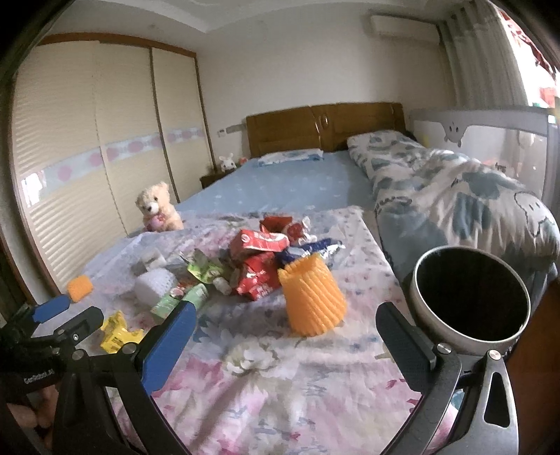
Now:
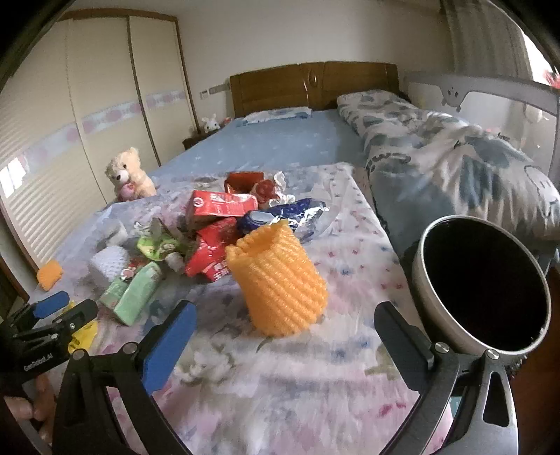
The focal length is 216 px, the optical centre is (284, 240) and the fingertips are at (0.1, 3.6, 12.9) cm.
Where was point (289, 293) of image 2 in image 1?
[323, 302]
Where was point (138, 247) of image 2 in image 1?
[189, 271]
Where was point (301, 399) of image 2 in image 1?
[330, 378]
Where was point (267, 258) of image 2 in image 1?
[310, 275]
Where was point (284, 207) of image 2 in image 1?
[311, 244]
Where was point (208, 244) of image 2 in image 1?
[254, 271]
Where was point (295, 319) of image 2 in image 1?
[325, 321]
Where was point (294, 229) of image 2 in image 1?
[322, 259]
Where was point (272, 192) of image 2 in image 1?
[300, 233]
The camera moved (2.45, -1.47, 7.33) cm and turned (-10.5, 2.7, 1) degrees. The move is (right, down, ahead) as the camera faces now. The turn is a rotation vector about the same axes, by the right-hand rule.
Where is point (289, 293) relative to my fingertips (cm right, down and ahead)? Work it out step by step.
In image 1: (323, 302)
Lens distortion: small
Corrected for the turn = (323, 302) rotated by (10.5, -2.7, -1) degrees = (312, 260)
Shift in y = 260 - 293 = -33 px
Pixels from centre = 260 - 240 = 20 px
Depth = (focal length * move down - pixels from centre * move ahead) / shift = (216 * (-1.47) - 20 * 7.33) / (-33) = (-317.52 - 146.6) / (-33) = -464.12 / (-33) = 14.1 cm
Right of the camera = (x - centre x) * depth / focal length = (289 - 284) * 14.1 / 216 = 0.3 cm
Down from the camera = (y - centre y) * depth / focal length = (293 - 240) * 14.1 / 216 = 3.5 cm
Offset = (right, down, depth) - fingertips = (0.3, 3.5, 14.1) - (0.1, 3.6, 12.9) = (0.2, -0.1, 1.2) cm
If I closed now, would that point be between the fingertips? maybe
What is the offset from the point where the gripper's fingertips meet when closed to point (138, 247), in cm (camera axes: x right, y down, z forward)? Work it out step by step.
In image 1: (189, 271)
Lens distortion: too large to triangulate
Depth ~ 22.5 cm
Right of the camera ~ -18.3 cm
Down from the camera ~ 0.9 cm
Offset = (right, down, depth) - fingertips = (-18.3, 0.9, 22.5) - (0.1, 3.6, 12.9) = (-18.4, -2.7, 9.6) cm
If I closed now, would that point be between the fingertips? no
